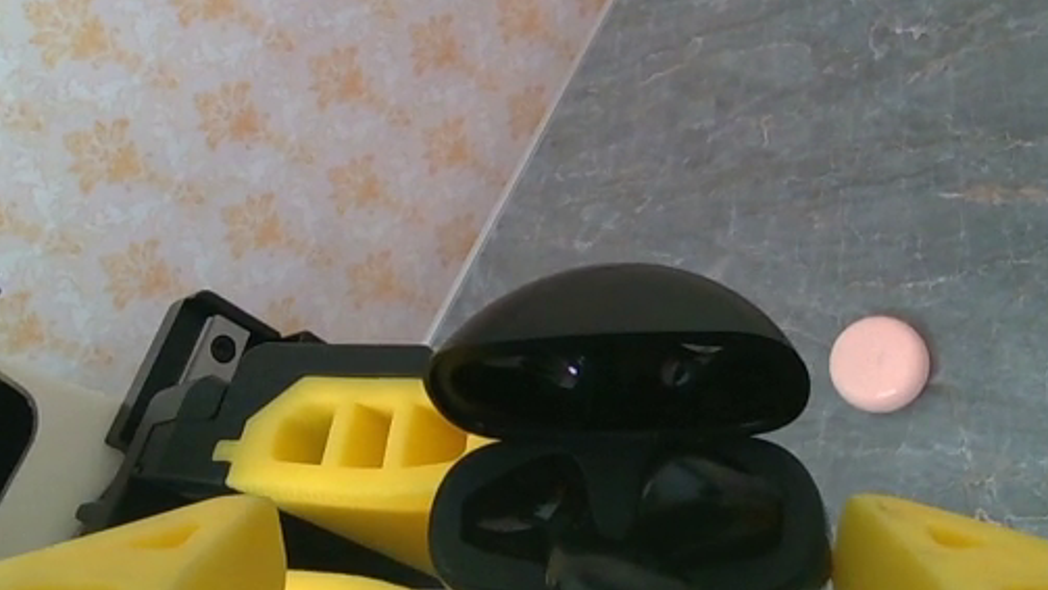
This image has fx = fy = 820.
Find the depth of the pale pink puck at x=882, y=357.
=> 40.8 cm or so.
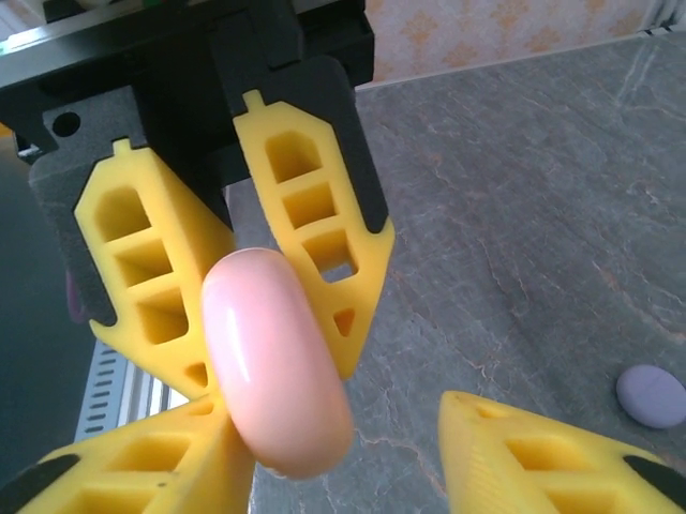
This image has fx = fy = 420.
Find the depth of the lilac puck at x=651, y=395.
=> 33.3 cm or so.
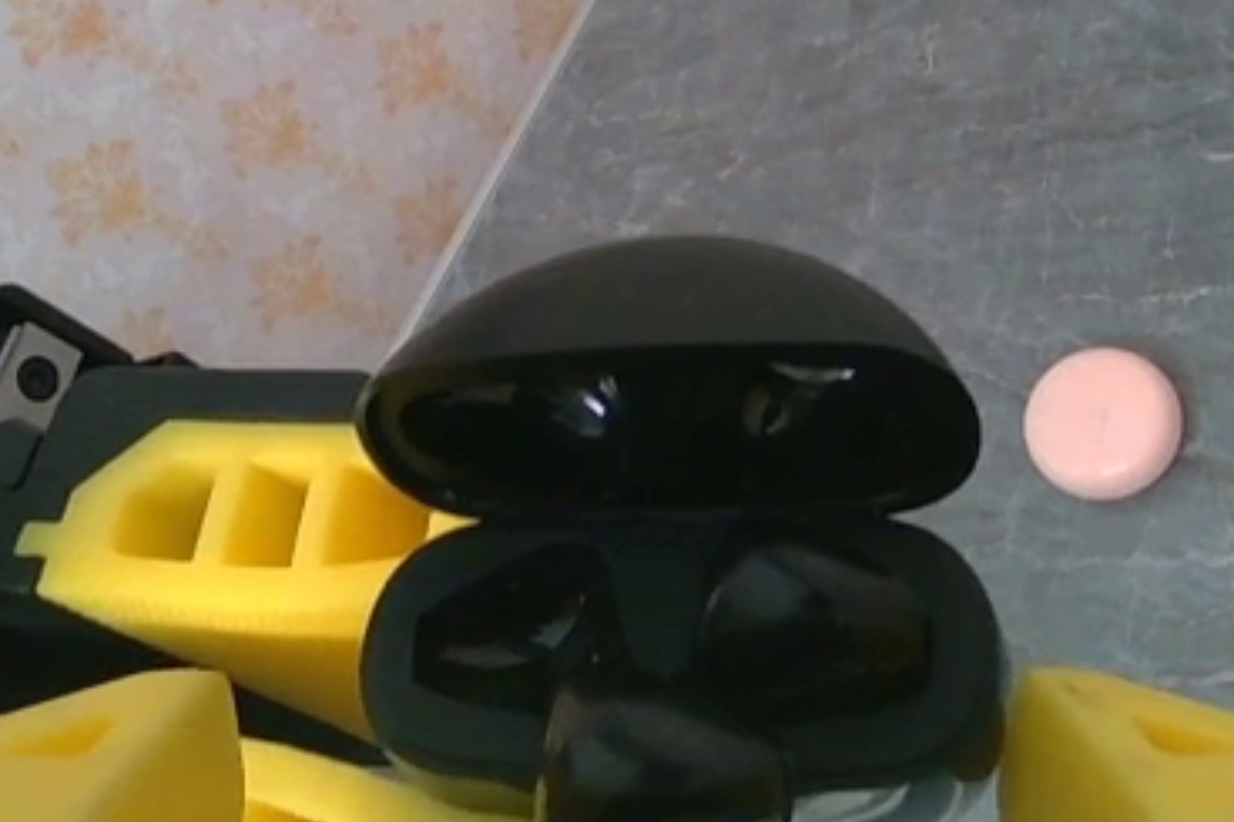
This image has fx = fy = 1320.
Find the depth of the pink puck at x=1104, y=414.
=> 41.4 cm or so.
